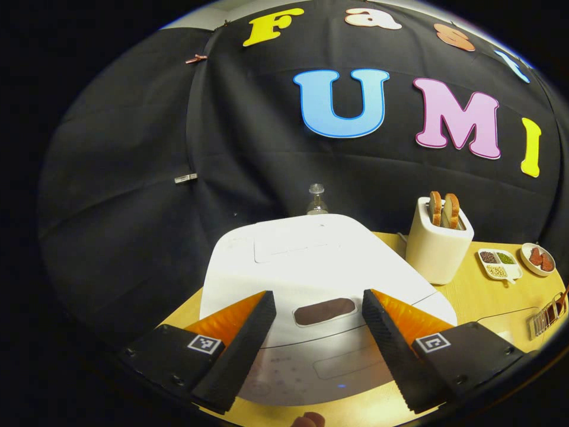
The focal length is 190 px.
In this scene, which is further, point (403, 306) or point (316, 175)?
point (316, 175)

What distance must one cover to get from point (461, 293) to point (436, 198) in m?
0.261

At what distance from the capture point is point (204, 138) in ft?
2.394

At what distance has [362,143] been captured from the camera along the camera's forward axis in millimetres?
530

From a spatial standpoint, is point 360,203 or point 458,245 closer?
point 458,245

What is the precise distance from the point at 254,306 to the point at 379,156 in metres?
0.592

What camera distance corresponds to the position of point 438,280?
11.33 inches

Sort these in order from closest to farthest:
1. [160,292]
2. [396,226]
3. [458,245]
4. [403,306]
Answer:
[403,306]
[458,245]
[396,226]
[160,292]

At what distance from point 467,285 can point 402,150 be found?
49.2 cm

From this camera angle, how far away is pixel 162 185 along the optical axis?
0.663 m

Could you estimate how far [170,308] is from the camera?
681mm

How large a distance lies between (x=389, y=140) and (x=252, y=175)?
1.728 ft

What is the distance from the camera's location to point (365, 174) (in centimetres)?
56.7

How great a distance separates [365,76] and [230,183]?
0.705 metres

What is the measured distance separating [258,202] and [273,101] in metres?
0.459

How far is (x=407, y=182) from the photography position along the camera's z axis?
20.46 inches

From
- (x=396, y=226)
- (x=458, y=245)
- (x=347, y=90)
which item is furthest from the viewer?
(x=396, y=226)

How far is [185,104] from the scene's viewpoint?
2.110ft

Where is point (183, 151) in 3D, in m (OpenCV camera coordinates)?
(-0.458, -0.306, 0.717)

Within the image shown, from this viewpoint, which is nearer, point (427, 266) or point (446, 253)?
point (446, 253)

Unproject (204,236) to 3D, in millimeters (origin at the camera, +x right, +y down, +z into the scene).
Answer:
(-403, 125, 881)

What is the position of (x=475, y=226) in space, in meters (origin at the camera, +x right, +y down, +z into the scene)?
(0.716, 0.056, 0.444)

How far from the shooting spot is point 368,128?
502mm
